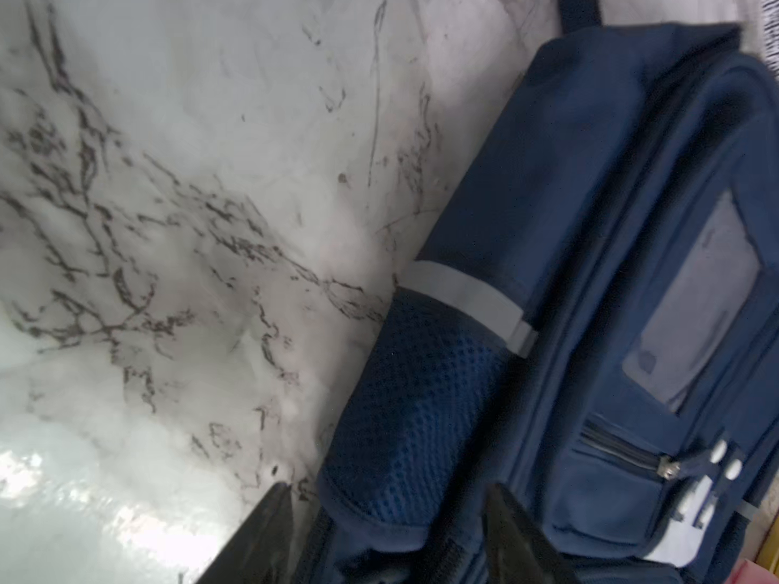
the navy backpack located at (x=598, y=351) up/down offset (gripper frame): up by 0.022 meters
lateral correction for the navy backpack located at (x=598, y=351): right
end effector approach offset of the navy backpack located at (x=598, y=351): 0.029 meters
